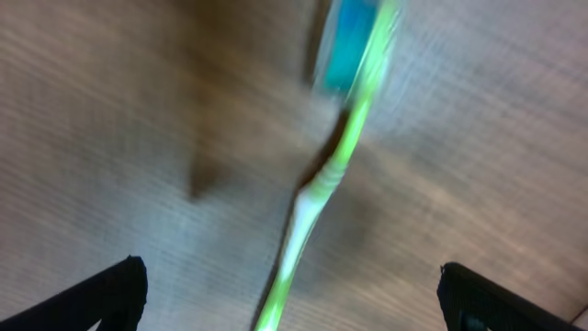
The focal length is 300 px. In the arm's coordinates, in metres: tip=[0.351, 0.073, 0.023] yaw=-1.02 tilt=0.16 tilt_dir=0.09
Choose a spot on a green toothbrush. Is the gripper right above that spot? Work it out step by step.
Green toothbrush: pixel (315, 193)
Where the gripper would land: (287, 223)
Error right in the image ~ 0.012 m
Error up in the image ~ 0.014 m
Image right, in the arm's axes = (cos(yaw), sin(yaw)) = (cos(-1.02), sin(-1.02)) = (0.523, -0.852)
Image up, in the arm's axes = (-sin(yaw), cos(yaw)) = (0.852, 0.523)
Move = error right * image right + error up * image up = 0.012 * (0.523, -0.852) + 0.014 * (0.852, 0.523) = (0.018, -0.003) m
New position = tip + move = (0.351, 0.073) + (0.018, -0.003) = (0.369, 0.070) m
Length of the move = sqrt(0.018**2 + (-0.003)**2) = 0.018 m
Lined up (within 0.02 m)? 0.018 < 0.02, so yes
